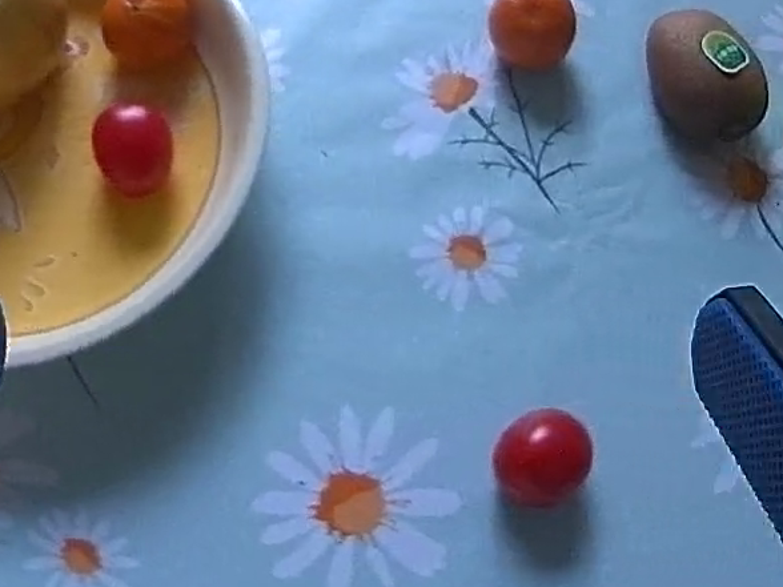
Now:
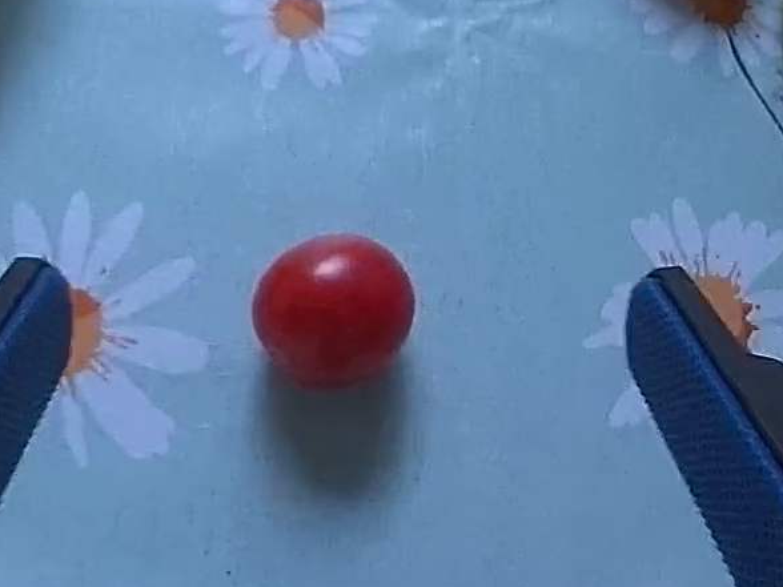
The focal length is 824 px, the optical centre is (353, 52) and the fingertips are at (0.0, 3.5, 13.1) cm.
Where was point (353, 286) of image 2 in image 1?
[555, 442]
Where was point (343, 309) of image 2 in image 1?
[551, 457]
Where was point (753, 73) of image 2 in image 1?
[778, 235]
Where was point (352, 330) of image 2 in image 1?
[558, 469]
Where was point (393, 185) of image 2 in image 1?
[558, 364]
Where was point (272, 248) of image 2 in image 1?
[497, 425]
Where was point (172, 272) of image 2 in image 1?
[424, 449]
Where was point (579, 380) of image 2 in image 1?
[692, 468]
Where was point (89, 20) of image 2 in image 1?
[316, 278]
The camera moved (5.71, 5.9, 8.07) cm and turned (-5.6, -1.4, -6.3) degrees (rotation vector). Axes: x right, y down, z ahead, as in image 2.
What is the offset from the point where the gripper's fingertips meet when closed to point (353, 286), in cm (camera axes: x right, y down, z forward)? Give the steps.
Match in image 1: (555, 442)
Lens distortion: too large to triangulate
Depth by eye ≈ 15.5 cm
Right of the camera = (x - centre x) * depth / focal length = (353 - 353) * 15.5 / 824 = 0.0 cm
Down from the camera = (y - centre y) * depth / focal length = (286 - 52) * 15.5 / 824 = 4.4 cm
From the fingertips = (right, down, depth) - fingertips = (0.0, 4.4, 15.5) - (0.0, 3.5, 13.1) = (0.0, 0.9, 2.4) cm
Between the fingers? no
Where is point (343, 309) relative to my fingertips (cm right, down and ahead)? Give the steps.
Match in image 1: (551, 457)
Lens distortion: too large to triangulate
Depth by eye ≈ 15.3 cm
Right of the camera ≈ -0.2 cm
Down from the camera ≈ 5.0 cm
From the fingertips = (right, down, depth) - fingertips = (-0.2, 5.0, 15.3) - (0.0, 3.5, 13.1) = (-0.2, 1.5, 2.2) cm
Between the fingers? no
